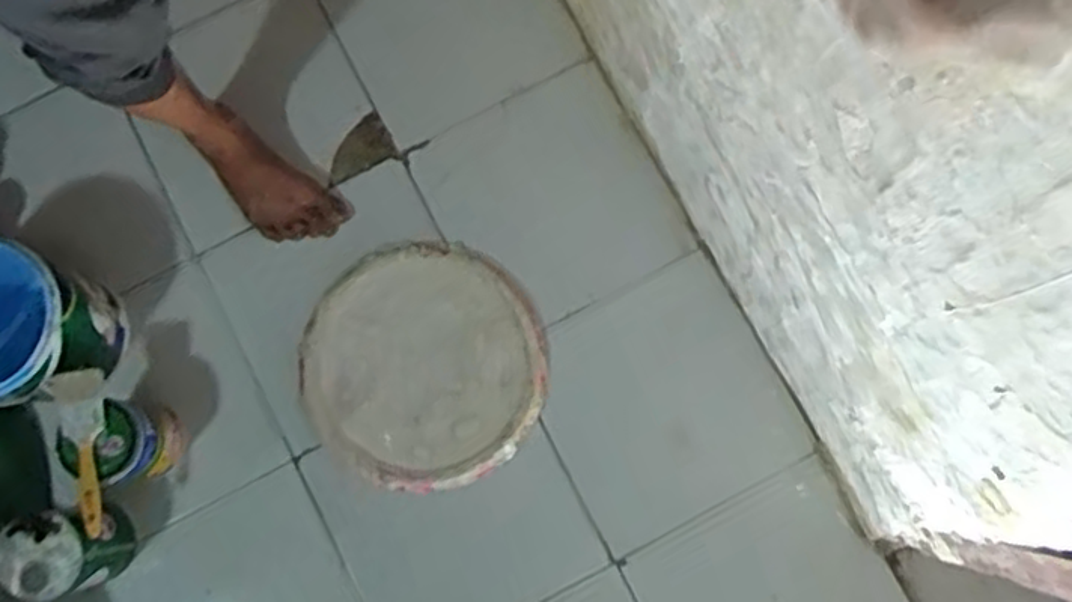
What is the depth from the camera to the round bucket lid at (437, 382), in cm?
115.8
